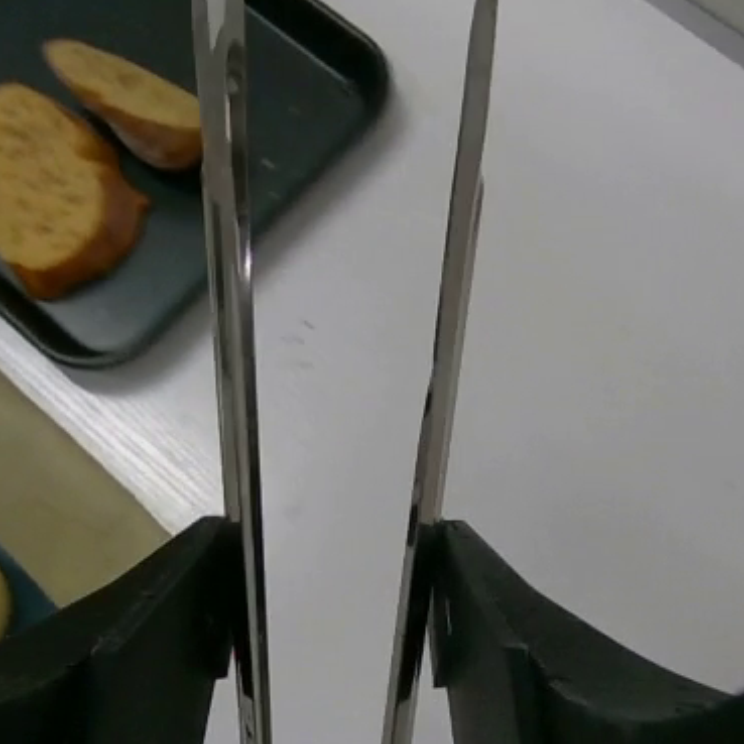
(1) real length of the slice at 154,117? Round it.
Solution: 9 cm
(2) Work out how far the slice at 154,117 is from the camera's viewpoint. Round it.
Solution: 38 cm
